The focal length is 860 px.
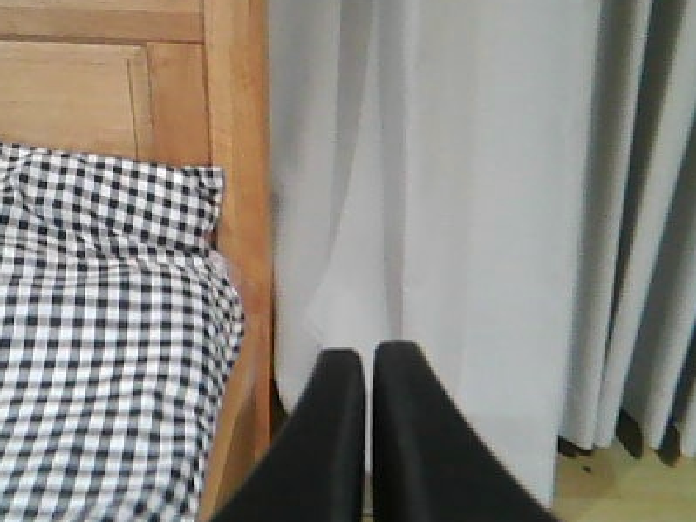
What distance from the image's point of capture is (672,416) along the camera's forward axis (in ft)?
4.822

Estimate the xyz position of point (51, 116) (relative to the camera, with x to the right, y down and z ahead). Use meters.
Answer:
(-0.338, -0.166, 0.985)

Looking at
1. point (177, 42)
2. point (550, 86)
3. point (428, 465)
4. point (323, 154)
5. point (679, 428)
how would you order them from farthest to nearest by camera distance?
1. point (679, 428)
2. point (323, 154)
3. point (550, 86)
4. point (177, 42)
5. point (428, 465)

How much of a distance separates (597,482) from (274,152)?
0.776 m

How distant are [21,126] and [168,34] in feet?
0.685

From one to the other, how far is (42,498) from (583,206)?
0.738m

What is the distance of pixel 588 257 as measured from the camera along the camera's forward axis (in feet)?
4.131

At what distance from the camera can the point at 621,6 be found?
1083 millimetres

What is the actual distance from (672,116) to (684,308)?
0.317 meters

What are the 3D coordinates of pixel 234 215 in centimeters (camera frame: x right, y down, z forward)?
(-13.4, -5.4, 102.7)

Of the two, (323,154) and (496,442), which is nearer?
(323,154)

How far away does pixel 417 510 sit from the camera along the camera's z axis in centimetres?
8.0

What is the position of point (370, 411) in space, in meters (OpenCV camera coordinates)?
(0.003, 0.018, 0.104)

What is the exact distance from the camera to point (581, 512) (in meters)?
1.376

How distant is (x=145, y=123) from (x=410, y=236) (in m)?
0.347

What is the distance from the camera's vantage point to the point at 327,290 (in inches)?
45.62

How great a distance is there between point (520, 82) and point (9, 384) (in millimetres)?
659

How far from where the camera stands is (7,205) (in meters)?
0.927

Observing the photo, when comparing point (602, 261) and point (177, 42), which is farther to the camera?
point (602, 261)

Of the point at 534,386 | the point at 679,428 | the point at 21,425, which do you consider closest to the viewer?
the point at 21,425

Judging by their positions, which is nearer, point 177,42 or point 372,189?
point 177,42

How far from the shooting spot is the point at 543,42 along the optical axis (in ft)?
3.345

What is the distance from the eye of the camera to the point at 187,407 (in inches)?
30.67
